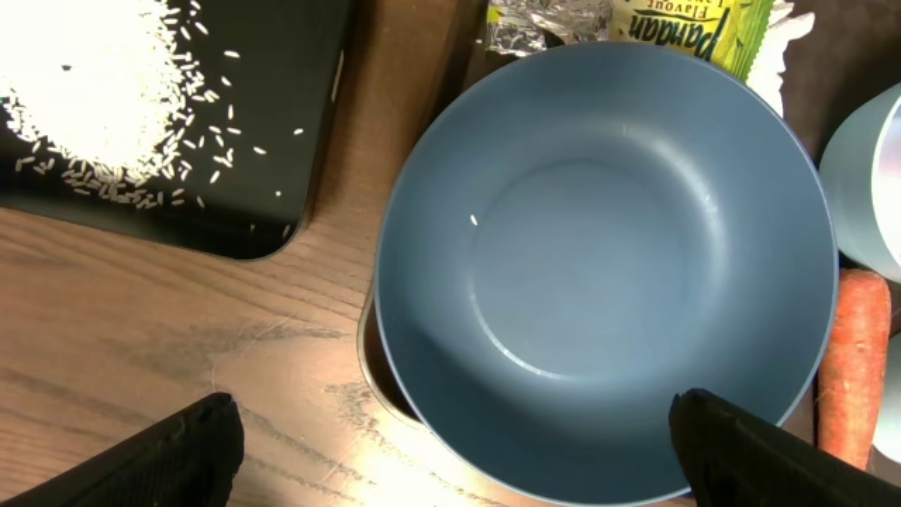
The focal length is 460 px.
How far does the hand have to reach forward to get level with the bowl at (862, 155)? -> The bowl at (862, 155): 5.3 in.
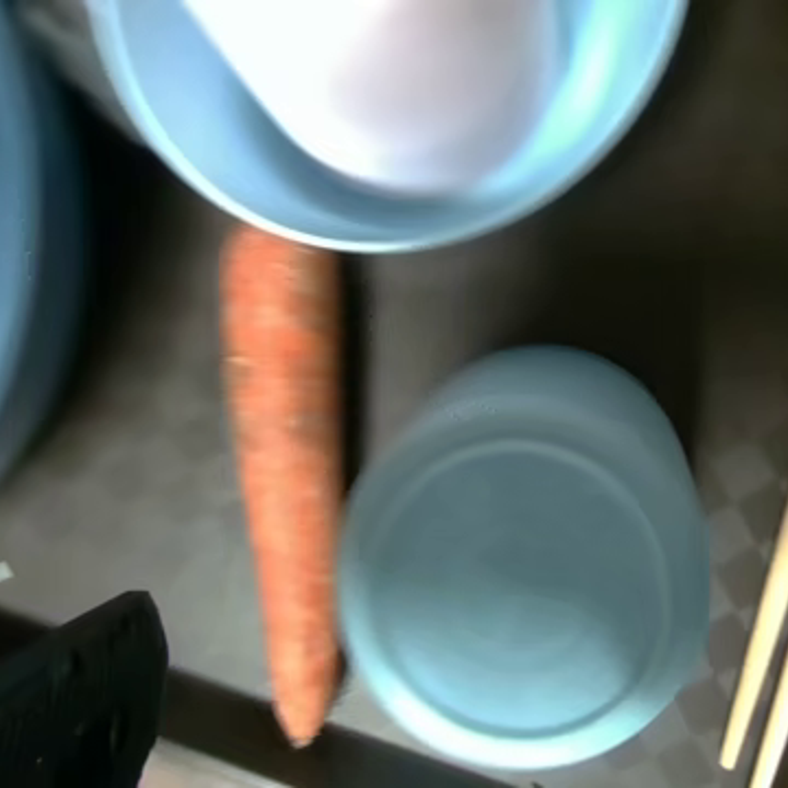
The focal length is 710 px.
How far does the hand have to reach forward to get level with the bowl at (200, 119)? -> The bowl at (200, 119): 3.5 in.
